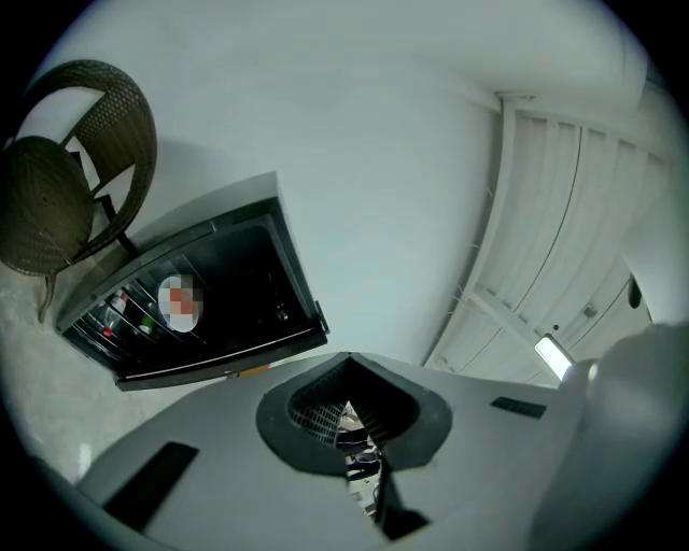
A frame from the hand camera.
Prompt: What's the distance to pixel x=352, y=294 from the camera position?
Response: Approximately 1.25 m

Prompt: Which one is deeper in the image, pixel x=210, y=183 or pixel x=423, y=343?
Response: Pixel x=423, y=343

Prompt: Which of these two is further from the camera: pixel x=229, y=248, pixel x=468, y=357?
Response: Pixel x=468, y=357

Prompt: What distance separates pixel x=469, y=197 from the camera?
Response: Approximately 1.08 m

